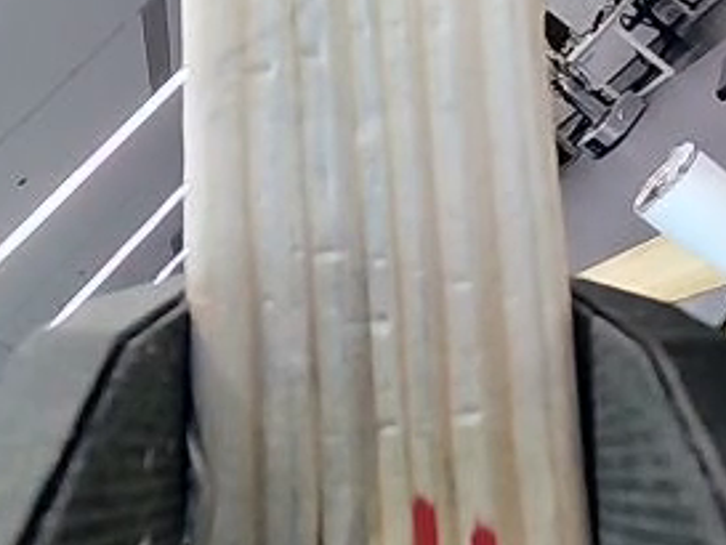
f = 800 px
Say the depth of the point at x=235, y=51. Use mm. Roughly is fine. Answer: 88 millimeters
Say the depth of the point at x=663, y=206. Use mm. Roughly is fine. Answer: 788 millimeters
Say the depth of the point at x=184, y=325. Use mm. Roughly is fine. Answer: 85 millimeters
Say the depth of the point at x=211, y=442. Use mm. Roughly is fine. Answer: 83 millimeters
Say the depth of the point at x=517, y=248. Use mm. Roughly is fine. Answer: 85 millimeters
Say the depth of the point at x=466, y=208. Use mm. Roughly is fine. Answer: 86 millimeters
How far away does the point at x=341, y=190 sit from the point where this was shot (mm)? Roughly is fine. Answer: 86 millimeters
